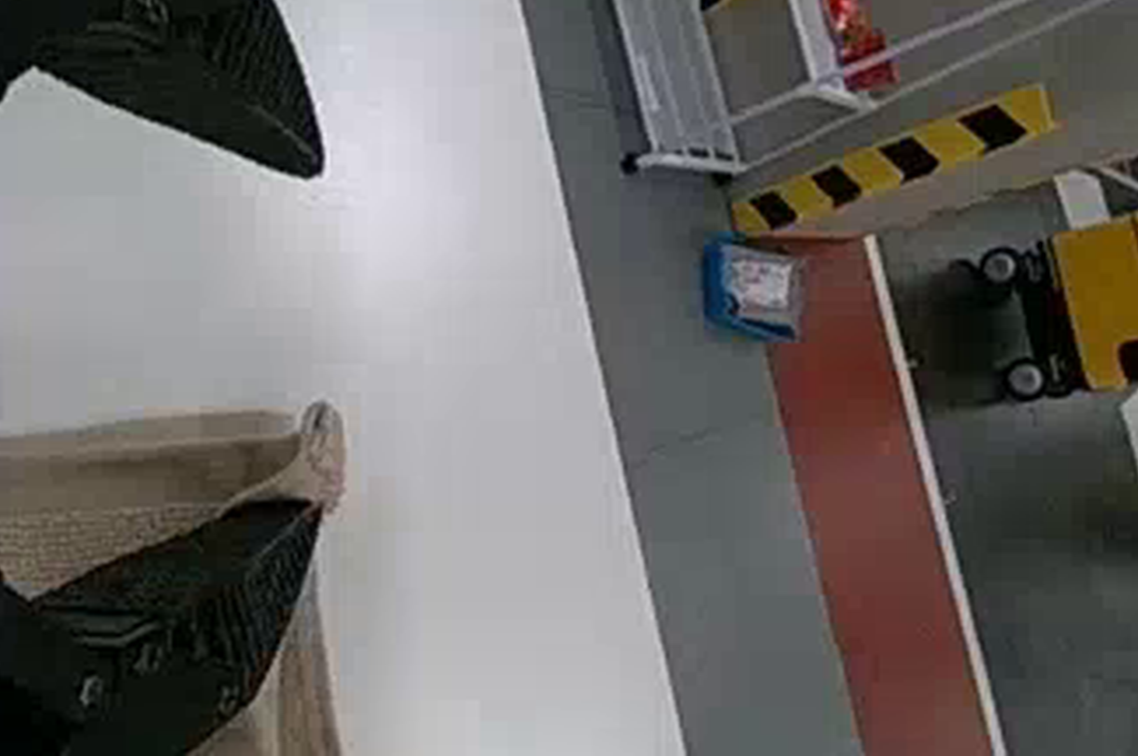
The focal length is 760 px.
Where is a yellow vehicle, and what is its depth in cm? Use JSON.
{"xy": [1097, 281], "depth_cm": 326.4}
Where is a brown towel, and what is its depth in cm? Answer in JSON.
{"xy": [96, 491], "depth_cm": 23.8}
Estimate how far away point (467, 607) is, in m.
0.326
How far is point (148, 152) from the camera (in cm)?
28.0
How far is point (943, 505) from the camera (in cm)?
275.3
